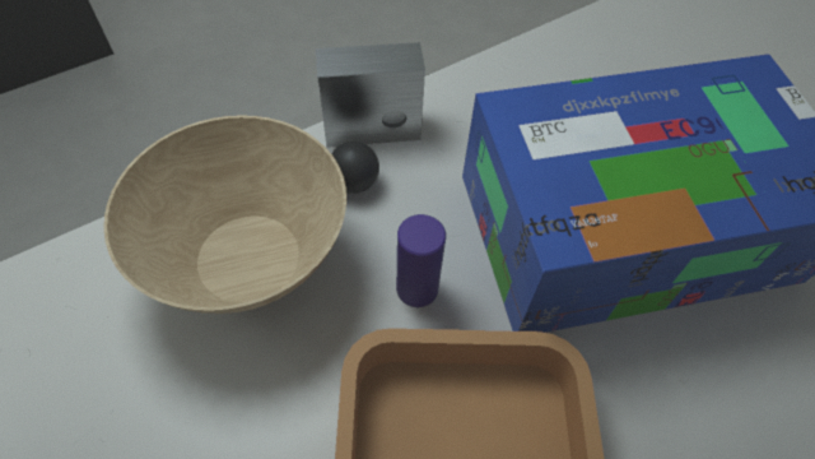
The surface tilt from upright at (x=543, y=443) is 90°.
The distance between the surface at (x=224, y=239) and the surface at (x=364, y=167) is 11.5 cm.
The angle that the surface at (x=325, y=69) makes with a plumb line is 89°.
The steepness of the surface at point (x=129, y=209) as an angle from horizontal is 66°.
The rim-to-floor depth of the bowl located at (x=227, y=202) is 6.7 cm.
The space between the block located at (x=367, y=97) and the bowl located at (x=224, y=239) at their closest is 4.6 cm.
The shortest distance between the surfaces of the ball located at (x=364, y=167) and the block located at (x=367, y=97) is 2.0 cm.
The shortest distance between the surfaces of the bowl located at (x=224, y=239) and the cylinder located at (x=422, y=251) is 3.4 cm.
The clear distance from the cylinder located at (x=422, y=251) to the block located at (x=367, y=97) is 12.3 cm.
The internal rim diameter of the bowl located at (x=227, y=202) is 14.4 cm.
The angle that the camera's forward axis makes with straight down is 33°.
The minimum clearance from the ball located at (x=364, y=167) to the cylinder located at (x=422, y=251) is 7.1 cm.
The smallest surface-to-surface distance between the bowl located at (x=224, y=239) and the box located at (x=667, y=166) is 9.7 cm.
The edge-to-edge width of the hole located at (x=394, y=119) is 2.0 cm.
